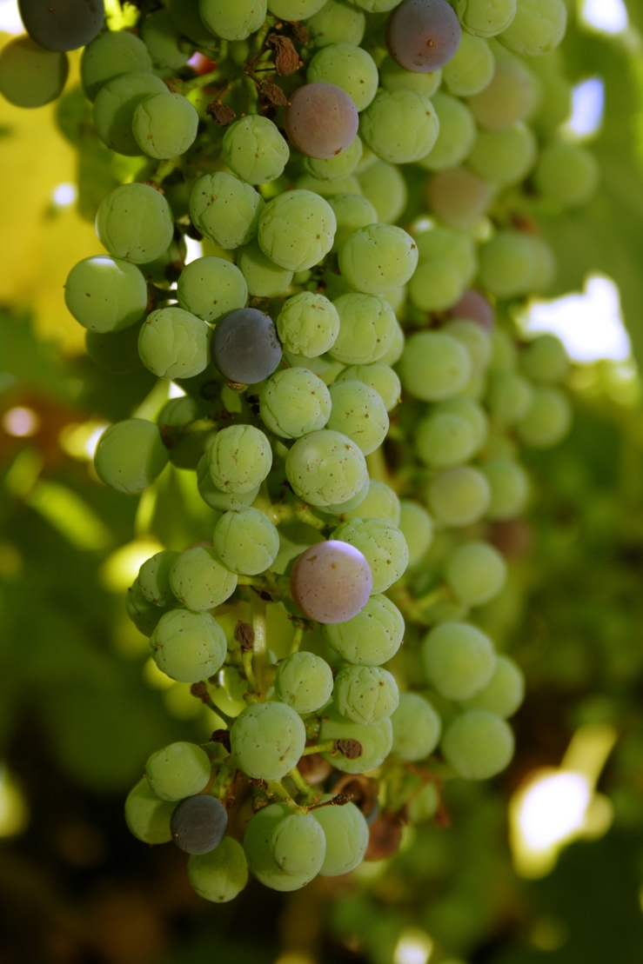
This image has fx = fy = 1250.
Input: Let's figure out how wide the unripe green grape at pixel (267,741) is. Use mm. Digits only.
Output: 12
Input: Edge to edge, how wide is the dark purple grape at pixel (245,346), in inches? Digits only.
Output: 0.5
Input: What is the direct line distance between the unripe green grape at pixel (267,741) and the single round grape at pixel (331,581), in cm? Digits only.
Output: 2.6
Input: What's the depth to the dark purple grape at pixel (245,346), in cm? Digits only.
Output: 19.5
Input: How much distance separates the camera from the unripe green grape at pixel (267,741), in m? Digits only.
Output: 0.189
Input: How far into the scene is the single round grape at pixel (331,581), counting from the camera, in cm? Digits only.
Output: 19.2
